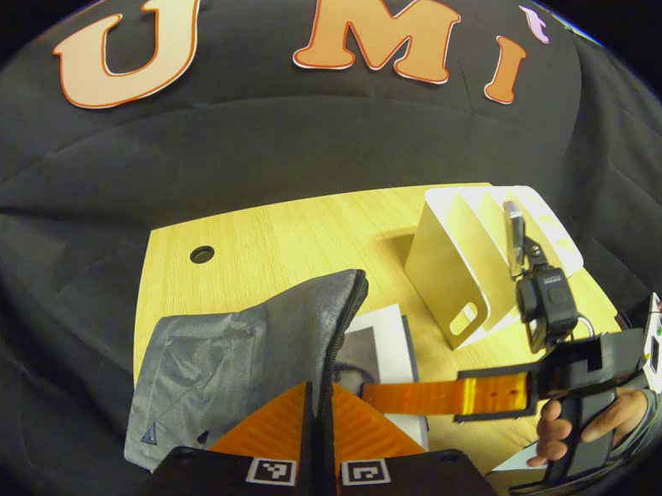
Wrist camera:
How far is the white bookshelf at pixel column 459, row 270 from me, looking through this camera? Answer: Approximately 37.0 cm.
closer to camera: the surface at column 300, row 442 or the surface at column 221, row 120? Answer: The surface at column 300, row 442.
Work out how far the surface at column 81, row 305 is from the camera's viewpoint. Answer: Approximately 51.5 cm.
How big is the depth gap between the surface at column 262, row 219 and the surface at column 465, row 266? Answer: Approximately 31.1 cm.
